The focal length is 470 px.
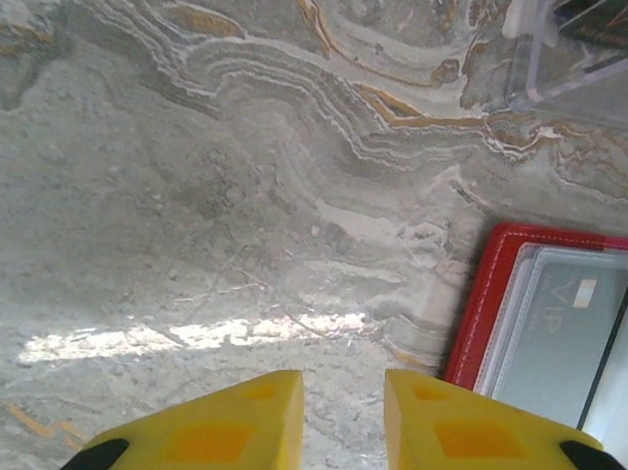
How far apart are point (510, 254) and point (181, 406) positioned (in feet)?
0.375

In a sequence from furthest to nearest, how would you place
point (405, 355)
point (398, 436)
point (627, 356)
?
point (627, 356)
point (405, 355)
point (398, 436)

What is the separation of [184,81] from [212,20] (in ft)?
0.048

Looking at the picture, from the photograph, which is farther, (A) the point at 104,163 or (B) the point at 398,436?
(A) the point at 104,163

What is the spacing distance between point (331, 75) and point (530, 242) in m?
0.087

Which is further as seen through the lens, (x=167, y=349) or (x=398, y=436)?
(x=167, y=349)

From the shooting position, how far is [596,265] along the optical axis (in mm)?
170

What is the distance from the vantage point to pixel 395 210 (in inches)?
5.28

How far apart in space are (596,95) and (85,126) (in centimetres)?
15.3

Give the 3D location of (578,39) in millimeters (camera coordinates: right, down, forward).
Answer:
(81, -60, 137)

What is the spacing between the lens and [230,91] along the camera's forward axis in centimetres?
10.7

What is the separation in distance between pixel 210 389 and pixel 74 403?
3.3 cm

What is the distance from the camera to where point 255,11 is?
104 millimetres

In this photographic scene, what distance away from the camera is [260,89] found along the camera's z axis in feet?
0.360

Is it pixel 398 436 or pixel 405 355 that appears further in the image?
pixel 405 355

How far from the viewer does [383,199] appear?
0.131 metres

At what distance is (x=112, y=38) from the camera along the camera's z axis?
96 mm

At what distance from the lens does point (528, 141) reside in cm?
14.4

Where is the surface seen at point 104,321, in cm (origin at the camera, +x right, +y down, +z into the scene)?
(-5.0, 2.1, 11.4)

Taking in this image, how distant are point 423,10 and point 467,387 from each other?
123mm

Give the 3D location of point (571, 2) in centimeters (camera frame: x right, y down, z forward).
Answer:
(7.0, -6.3, 12.1)

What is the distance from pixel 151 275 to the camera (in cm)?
11.4

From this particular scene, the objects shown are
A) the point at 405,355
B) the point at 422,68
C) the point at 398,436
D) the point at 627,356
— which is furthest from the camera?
the point at 627,356
